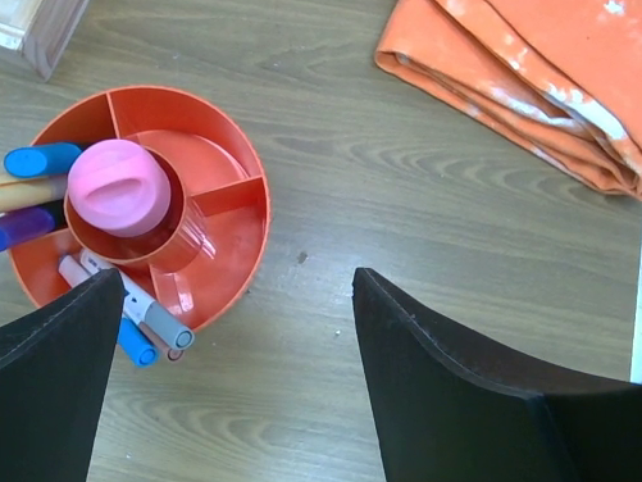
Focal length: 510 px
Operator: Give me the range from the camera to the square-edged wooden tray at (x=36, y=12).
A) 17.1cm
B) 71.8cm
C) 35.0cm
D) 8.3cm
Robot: C
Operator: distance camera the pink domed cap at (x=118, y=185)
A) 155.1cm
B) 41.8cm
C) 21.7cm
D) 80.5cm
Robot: C
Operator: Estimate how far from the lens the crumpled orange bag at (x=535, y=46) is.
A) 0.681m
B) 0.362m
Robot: B
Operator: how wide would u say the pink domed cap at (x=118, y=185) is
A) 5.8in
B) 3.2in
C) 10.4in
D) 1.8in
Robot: D
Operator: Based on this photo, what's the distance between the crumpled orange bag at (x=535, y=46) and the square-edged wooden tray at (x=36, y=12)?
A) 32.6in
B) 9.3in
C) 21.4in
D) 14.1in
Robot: D
